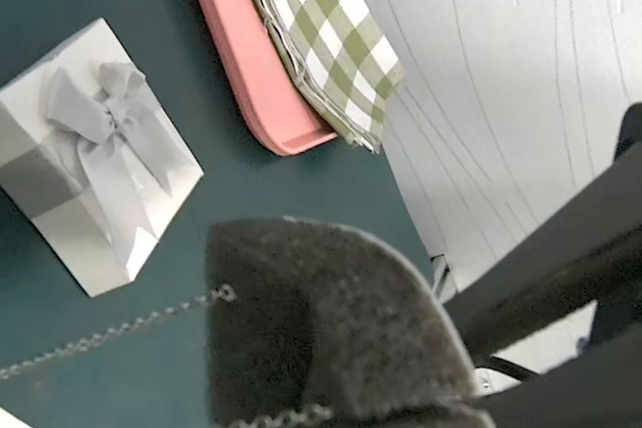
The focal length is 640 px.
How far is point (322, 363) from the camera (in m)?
0.08
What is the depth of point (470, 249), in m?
0.67
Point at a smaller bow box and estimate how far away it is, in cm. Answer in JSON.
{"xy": [76, 143], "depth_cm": 22.2}
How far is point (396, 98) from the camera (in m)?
0.64
